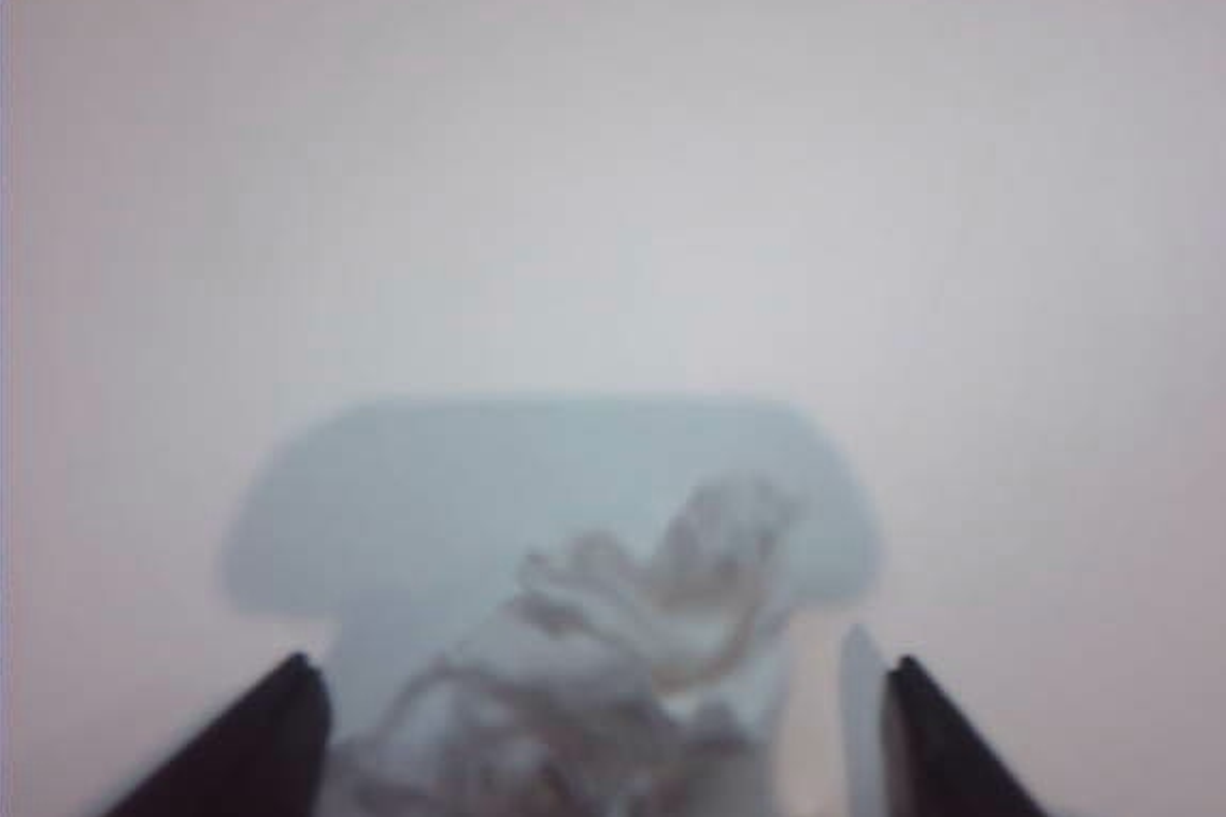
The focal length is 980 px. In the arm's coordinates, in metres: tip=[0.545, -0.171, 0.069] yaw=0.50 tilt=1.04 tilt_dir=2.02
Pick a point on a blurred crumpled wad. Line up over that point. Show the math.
Blurred crumpled wad: pixel (646, 607)
Spot straight below the gripper: (606, 714)
Error right in the image ≈ 0.004 m
Error up in the image ≈ 0.013 m
Image right, in the arm's axes = (cos(yaw), sin(yaw)) = (cos(0.50), sin(0.50)) = (0.878, 0.479)
Image up, in the arm's axes = (-sin(yaw), cos(yaw)) = (-0.479, 0.878)
Move = error right * image right + error up * image up = 0.004 * (0.878, 0.479) + 0.013 * (-0.479, 0.878) = (-0.003, 0.013) m
Target = tip + move = (0.545, -0.171) + (-0.003, 0.013) = (0.542, -0.158) m
Length of the move = sqrt((-0.003)^2 + 0.013^2) = 0.013 m
Lined up to begin with (within 0.02 m)? 0.013 < 0.02, so yes
